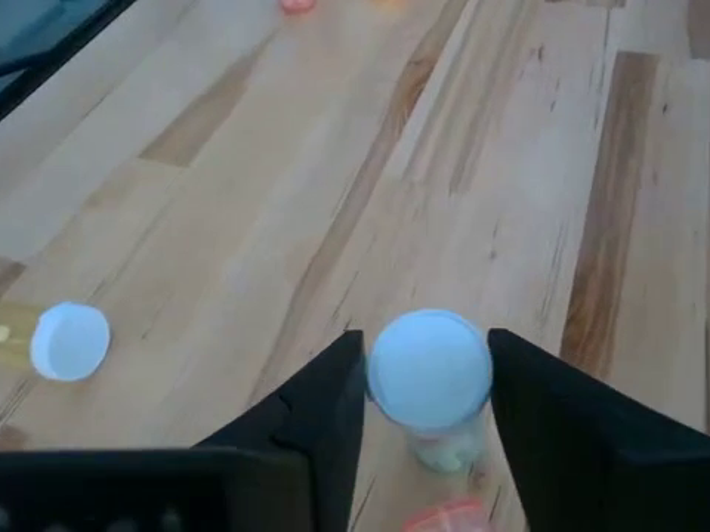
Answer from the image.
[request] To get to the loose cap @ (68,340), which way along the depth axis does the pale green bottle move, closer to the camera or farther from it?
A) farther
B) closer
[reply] A)
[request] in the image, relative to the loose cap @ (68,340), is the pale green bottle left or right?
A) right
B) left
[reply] A)
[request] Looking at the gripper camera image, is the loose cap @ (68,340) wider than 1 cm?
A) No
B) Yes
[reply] B)
